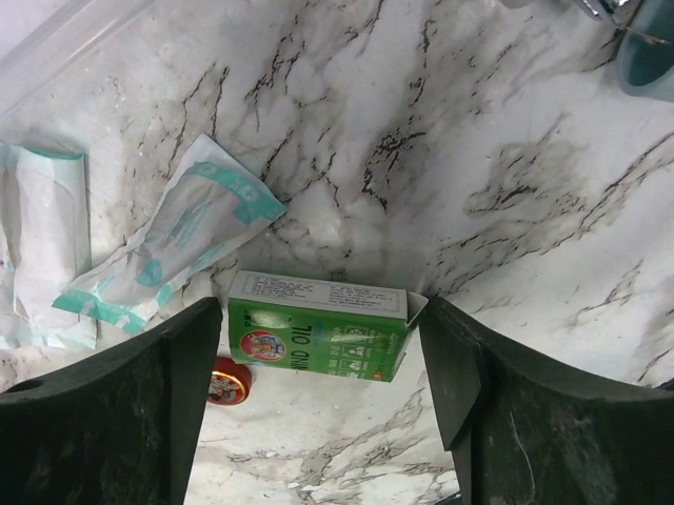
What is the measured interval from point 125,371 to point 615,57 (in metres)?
0.13

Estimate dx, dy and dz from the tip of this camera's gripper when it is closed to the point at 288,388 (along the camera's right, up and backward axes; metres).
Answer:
(-0.016, -0.042, -0.036)

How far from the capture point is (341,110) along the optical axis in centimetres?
10.9

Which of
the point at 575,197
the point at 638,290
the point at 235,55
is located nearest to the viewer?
the point at 235,55

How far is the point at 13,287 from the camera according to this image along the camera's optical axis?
0.499 ft

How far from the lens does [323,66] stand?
10.2cm

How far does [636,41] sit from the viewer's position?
9.0cm

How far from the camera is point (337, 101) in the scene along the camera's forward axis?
0.352 feet

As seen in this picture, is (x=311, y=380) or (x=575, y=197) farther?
(x=311, y=380)

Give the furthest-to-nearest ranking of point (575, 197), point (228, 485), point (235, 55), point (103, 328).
1. point (228, 485)
2. point (103, 328)
3. point (575, 197)
4. point (235, 55)

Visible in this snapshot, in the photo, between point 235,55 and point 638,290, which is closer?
point 235,55

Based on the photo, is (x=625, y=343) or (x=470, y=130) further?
(x=625, y=343)

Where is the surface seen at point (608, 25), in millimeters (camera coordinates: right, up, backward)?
(62, 53, -94)

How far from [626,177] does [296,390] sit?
14.8 centimetres

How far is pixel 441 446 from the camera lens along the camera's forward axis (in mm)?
212

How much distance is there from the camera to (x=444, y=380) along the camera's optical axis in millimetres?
119

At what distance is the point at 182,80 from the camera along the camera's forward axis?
10.5 cm

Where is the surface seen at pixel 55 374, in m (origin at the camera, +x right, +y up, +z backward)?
(-0.058, -0.024, -0.084)

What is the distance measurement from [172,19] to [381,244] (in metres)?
0.08

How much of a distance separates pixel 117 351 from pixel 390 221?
8.2 centimetres

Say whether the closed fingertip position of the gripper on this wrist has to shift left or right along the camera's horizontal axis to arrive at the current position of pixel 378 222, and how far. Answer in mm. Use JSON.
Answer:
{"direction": "right", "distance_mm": 19}

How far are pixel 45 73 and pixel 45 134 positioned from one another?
1.7 centimetres

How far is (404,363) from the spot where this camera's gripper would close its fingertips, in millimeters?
49

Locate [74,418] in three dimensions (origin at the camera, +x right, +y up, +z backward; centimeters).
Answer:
(-4.2, -2.6, -6.5)

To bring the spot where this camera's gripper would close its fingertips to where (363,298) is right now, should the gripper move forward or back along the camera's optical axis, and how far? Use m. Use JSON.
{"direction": "back", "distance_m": 0.019}

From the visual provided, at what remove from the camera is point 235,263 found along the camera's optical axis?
141 mm

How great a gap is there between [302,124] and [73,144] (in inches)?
2.59
